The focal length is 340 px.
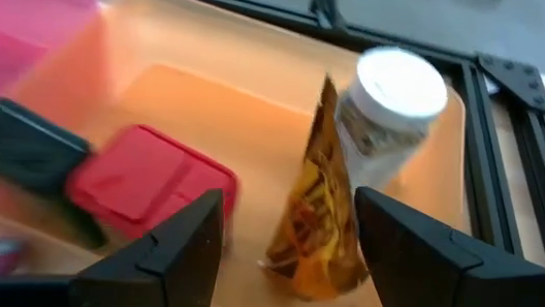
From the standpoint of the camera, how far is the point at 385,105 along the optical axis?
156mm

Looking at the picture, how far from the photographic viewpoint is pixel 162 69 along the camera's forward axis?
0.963 feet

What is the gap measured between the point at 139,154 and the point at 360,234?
10.1 centimetres

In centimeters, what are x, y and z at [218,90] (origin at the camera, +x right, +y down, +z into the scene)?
(-4.7, -5.5, 29.1)

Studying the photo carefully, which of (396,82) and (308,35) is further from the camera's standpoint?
(308,35)

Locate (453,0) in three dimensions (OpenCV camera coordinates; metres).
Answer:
(1.190, -1.004, 2.199)

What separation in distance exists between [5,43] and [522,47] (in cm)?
252.0

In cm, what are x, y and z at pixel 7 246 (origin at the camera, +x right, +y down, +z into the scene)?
(-15.2, 5.3, 18.8)

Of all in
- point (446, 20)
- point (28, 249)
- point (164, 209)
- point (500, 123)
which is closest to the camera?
point (164, 209)

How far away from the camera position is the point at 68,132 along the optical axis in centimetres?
15.1

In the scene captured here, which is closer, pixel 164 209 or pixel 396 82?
pixel 164 209

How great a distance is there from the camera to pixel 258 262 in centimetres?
21.6

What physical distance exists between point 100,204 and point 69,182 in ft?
0.06

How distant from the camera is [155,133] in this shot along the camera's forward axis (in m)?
0.16

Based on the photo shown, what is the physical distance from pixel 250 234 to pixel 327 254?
0.287 ft

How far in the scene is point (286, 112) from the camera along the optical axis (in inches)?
11.32

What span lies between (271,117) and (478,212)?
17.3cm

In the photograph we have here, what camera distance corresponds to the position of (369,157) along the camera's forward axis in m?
0.18

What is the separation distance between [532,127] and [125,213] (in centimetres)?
33.1

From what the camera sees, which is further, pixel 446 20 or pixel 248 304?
pixel 446 20

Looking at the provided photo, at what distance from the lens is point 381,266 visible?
0.322 ft

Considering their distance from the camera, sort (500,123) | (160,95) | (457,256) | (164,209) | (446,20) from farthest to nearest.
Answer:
(446,20) → (500,123) → (160,95) → (164,209) → (457,256)

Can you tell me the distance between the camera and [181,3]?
25.2 cm
